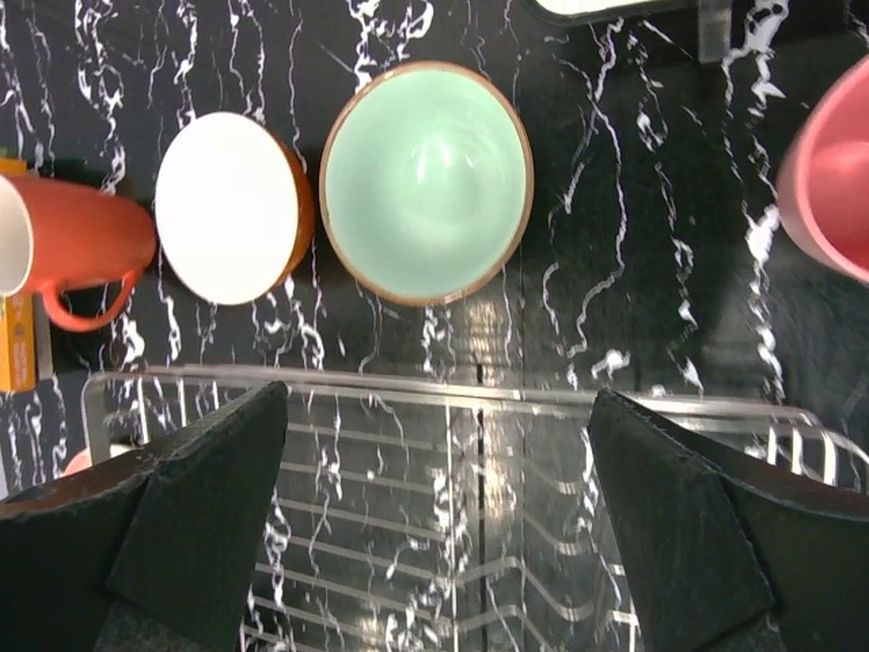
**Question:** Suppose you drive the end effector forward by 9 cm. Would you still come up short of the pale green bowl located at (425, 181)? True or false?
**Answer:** true

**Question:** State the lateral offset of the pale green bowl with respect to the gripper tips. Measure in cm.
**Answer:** 0.6 cm left

